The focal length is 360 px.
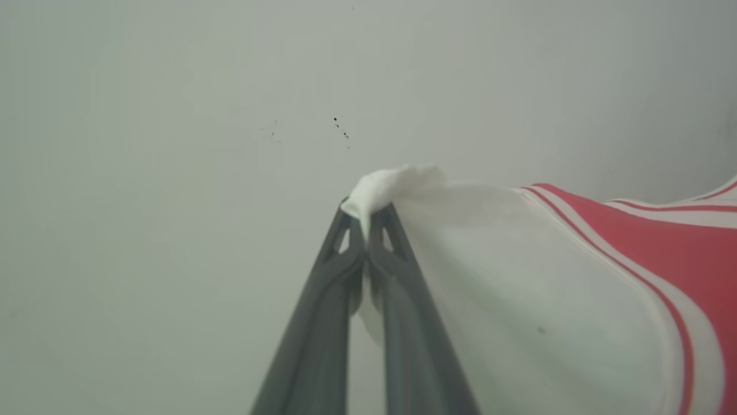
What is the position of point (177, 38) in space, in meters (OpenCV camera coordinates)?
(-0.240, -0.212, 0.432)

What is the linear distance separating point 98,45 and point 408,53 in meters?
0.391

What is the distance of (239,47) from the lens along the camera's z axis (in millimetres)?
446

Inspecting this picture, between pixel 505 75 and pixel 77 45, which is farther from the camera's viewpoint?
pixel 505 75

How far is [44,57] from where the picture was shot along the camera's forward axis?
407mm

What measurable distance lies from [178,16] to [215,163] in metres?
0.188

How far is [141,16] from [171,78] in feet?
0.270

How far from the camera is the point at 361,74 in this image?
475 millimetres

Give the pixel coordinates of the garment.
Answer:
[496,294]

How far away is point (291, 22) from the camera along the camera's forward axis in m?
0.450

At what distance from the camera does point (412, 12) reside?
0.470 meters

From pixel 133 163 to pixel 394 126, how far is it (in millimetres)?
336

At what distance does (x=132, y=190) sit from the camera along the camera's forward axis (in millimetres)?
443

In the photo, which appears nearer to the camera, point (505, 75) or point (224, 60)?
point (224, 60)

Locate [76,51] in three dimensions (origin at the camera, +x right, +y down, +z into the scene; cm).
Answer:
(-35.4, -18.8, 41.4)

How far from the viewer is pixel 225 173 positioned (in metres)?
0.465

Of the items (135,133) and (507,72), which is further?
(507,72)

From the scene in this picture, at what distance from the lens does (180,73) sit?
43.9 cm
